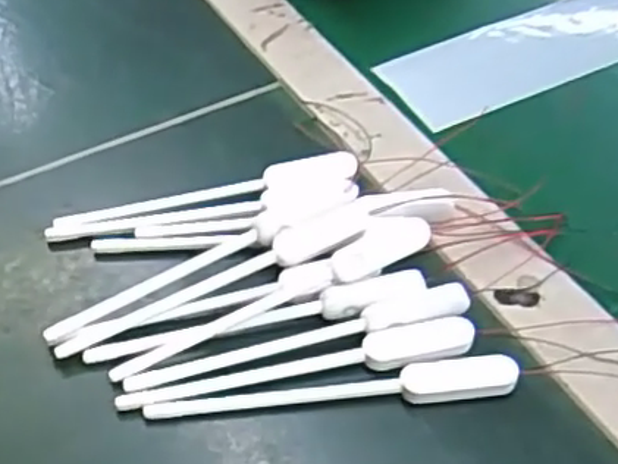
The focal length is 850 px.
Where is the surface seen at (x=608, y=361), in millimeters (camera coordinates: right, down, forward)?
(118, 52, 352)

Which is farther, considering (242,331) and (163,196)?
(163,196)

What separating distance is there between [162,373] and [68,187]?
123 millimetres

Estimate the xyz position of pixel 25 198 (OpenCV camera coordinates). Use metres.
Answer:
(-0.138, -0.016, 0.405)

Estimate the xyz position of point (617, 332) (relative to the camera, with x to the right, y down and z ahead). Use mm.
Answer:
(125, 42, 363)

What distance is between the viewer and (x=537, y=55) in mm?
548

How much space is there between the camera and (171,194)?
15.97 inches

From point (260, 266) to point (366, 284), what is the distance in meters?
0.045

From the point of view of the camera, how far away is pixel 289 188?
40.2 cm

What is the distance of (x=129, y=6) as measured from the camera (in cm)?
51.8

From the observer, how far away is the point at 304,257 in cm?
36.9

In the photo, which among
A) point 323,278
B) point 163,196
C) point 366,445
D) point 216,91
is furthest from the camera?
point 216,91

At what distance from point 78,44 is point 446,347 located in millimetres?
283

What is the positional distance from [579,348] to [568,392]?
22mm

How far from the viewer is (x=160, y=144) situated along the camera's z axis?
1.444ft

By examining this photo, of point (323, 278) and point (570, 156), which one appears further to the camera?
point (570, 156)

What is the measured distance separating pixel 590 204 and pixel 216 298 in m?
0.179

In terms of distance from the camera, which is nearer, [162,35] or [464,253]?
[464,253]

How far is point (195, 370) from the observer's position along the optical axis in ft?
1.123

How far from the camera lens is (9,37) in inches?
19.48

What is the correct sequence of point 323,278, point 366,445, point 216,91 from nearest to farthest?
point 366,445
point 323,278
point 216,91

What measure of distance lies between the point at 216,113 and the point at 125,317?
143mm

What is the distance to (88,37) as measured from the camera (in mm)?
495
